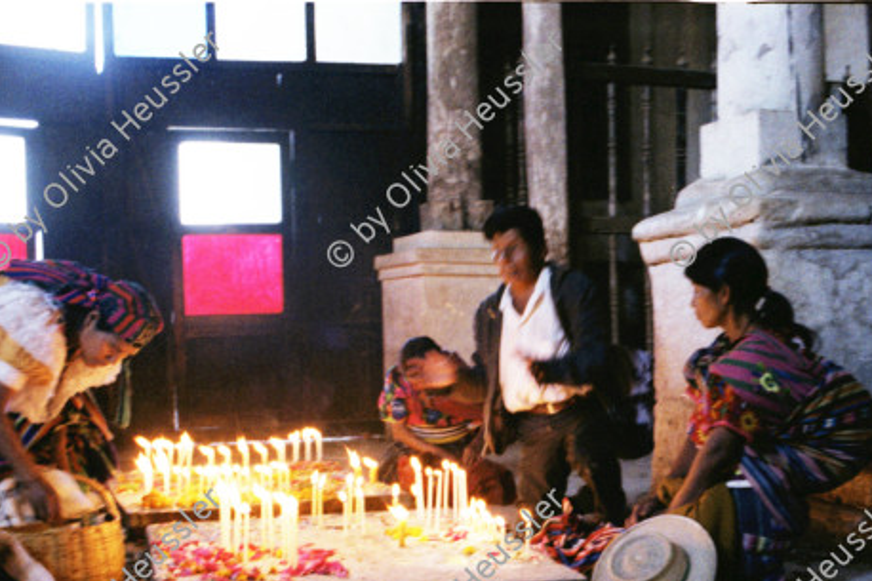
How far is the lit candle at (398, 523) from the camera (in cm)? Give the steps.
Edge pixels: (398, 504), (402, 547)
Physical size ≈ 19.5 cm
Size in the image = sqrt((402 - 398)^2 + (547 - 504)^2) = 43 px
Focal length ≈ 960 px
Depth = focal length * physical size / size in the image = 960 * 19.5 / 43 = 435.3 cm
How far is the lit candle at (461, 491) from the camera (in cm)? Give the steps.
Edge pixels: (459, 465), (458, 524)
Physical size ≈ 29.8 cm
Size in the image = sqrt((459 - 458)^2 + (524 - 465)^2) = 59 px
Depth = focal length * physical size / size in the image = 960 * 29.8 / 59 = 484.9 cm
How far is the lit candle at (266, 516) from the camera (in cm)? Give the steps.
Edge pixels: (267, 491), (267, 548)
Physical size ≈ 25.3 cm
Size in the image = 548 - 491 = 57 px
Depth = focal length * physical size / size in the image = 960 * 25.3 / 57 = 426.1 cm
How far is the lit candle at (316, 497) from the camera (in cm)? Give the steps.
Edge pixels: (316, 470), (316, 519)
Physical size ≈ 24.6 cm
Size in the image = 519 - 470 = 49 px
Depth = focal length * physical size / size in the image = 960 * 24.6 / 49 = 482.0 cm
